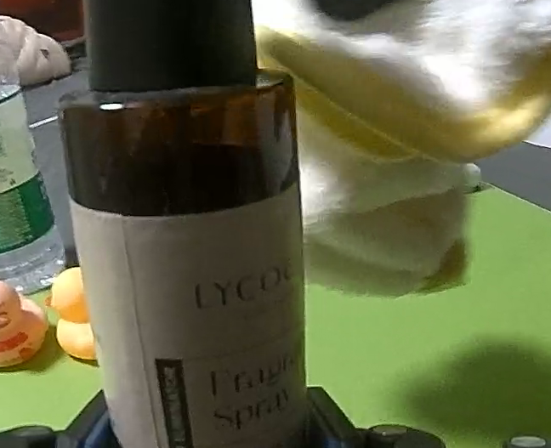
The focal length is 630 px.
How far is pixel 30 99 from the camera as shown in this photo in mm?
1031

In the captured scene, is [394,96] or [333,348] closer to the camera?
[394,96]

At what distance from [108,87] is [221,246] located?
0.030 meters

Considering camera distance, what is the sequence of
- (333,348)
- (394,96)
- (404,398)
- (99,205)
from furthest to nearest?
(333,348), (404,398), (394,96), (99,205)

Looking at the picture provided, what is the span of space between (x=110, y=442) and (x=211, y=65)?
0.073 m

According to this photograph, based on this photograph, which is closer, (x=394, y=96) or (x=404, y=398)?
(x=394, y=96)

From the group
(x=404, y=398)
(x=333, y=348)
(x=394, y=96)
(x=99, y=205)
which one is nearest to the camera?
(x=99, y=205)

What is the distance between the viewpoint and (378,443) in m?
0.104

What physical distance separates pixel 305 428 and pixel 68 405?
0.605 ft

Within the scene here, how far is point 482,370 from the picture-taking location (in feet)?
0.886

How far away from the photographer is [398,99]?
124mm

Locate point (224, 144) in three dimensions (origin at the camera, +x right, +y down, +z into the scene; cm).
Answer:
(-0.7, -1.1, 9.0)

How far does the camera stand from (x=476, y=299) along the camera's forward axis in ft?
1.070

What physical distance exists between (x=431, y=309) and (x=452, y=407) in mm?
79

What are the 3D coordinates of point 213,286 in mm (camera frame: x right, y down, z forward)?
(-10, 10, 96)

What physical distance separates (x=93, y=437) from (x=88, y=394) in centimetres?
18.1

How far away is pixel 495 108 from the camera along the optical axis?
0.126 meters

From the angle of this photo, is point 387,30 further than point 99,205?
Yes

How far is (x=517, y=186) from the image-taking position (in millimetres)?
475

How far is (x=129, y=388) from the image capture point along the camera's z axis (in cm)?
10.4

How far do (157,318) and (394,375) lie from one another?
0.199 meters

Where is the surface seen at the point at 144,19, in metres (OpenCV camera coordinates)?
(-0.019, -0.030, 0.088)

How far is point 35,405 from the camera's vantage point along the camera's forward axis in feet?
0.883
